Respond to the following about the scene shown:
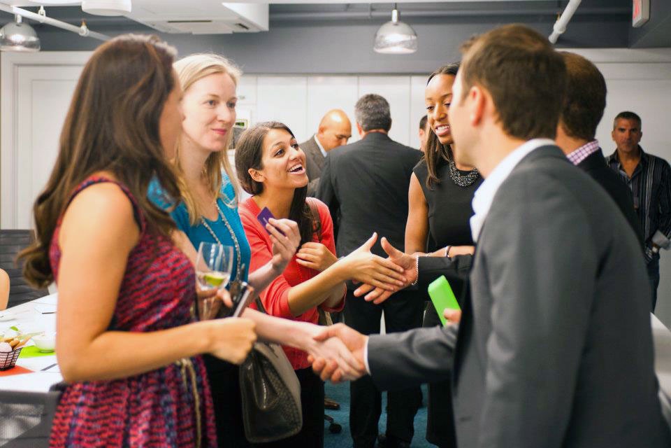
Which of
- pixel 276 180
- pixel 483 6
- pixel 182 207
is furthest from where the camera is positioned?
pixel 483 6

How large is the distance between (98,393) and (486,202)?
82cm

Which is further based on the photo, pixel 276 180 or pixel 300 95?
pixel 300 95

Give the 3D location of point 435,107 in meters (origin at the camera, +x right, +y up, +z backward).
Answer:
(0.38, 0.44, -2.61)

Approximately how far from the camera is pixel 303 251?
7.95 ft

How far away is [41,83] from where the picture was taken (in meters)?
7.30

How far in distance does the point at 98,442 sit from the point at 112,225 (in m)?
0.42

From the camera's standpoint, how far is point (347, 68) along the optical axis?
21.9 feet

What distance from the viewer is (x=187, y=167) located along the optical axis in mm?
1896

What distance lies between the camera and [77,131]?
134 cm

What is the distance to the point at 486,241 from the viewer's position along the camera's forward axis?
3.82ft

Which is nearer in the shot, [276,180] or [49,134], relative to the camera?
[276,180]

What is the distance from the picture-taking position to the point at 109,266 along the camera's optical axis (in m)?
1.22

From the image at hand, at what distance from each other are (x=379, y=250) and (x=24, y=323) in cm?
200

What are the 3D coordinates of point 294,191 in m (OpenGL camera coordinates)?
(-0.16, 0.12, -2.64)

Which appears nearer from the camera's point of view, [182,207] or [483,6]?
[182,207]

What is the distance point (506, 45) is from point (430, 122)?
141cm

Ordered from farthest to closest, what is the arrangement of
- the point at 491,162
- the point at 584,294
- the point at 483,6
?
1. the point at 483,6
2. the point at 491,162
3. the point at 584,294

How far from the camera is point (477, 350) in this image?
4.09 feet

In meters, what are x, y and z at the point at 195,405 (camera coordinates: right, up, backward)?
(-0.29, -0.38, -1.43)

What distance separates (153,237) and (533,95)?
0.76 metres

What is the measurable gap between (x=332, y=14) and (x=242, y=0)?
1558 mm

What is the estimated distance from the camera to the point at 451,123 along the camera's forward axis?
1.37 meters
